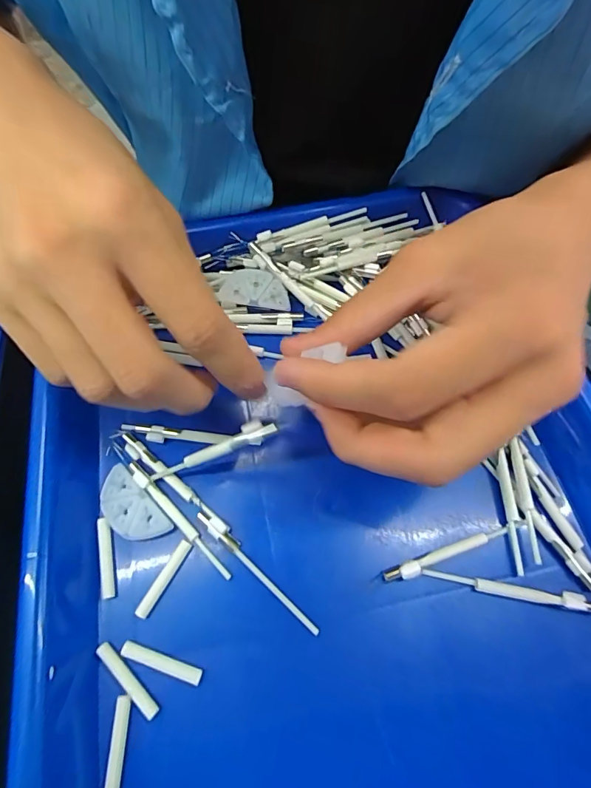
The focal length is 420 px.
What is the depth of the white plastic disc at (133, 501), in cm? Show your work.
Edge pixels: (111, 468), (166, 535)
Physical size ~ 3.9 cm
Apparent size = sqrt((166 - 111)**2 + (535 - 468)**2) = 87 px
Depth = focal length * physical size / apparent size = 420 * 3.9 / 87 = 18.8 cm
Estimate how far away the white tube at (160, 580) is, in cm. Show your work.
Edge pixels: (188, 542), (139, 617)
Physical size ~ 3.9 cm
Apparent size = sqrt((188 - 139)**2 + (617 - 542)**2) = 90 px
Depth = focal length * physical size / apparent size = 420 * 3.9 / 90 = 18.2 cm
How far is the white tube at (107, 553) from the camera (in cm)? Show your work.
Edge pixels: (103, 518), (108, 600)
Physical size ~ 3.6 cm
Apparent size = sqrt((108 - 103)**2 + (600 - 518)**2) = 82 px
Depth = focal length * physical size / apparent size = 420 * 3.6 / 82 = 18.4 cm
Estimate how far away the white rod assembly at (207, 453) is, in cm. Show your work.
Edge pixels: (156, 481), (272, 423)
Physical size ~ 5.7 cm
Apparent size = sqrt((272 - 156)**2 + (481 - 423)**2) = 130 px
Depth = focal length * physical size / apparent size = 420 * 5.7 / 130 = 18.4 cm
